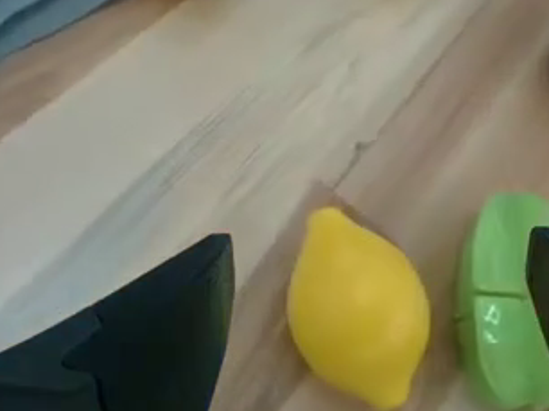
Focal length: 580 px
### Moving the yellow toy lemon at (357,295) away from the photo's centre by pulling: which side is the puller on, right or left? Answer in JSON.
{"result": "right"}

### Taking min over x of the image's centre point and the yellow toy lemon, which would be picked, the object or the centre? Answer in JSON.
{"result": "the centre"}

